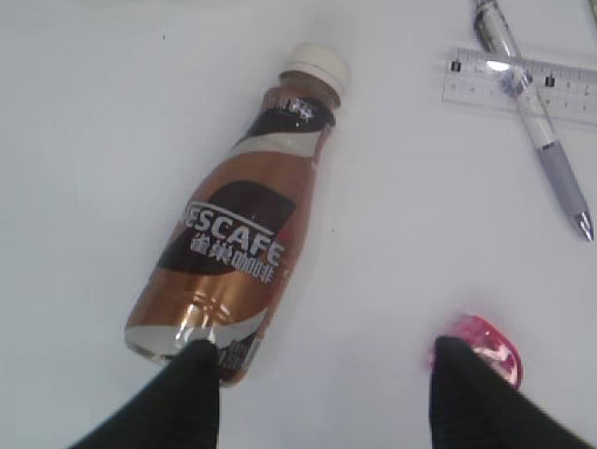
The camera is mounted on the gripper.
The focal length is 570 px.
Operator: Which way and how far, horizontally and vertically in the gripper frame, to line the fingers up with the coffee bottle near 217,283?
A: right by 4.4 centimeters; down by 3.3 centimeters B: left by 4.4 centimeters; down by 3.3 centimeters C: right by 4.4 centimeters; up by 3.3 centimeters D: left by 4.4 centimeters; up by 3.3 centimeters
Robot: B: left by 4.4 centimeters; down by 3.3 centimeters
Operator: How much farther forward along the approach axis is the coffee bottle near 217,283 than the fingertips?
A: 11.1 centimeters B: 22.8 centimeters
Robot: A: 11.1 centimeters
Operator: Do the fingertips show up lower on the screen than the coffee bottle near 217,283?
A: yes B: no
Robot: A: yes
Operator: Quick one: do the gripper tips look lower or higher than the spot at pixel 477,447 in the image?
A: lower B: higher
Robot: B: higher
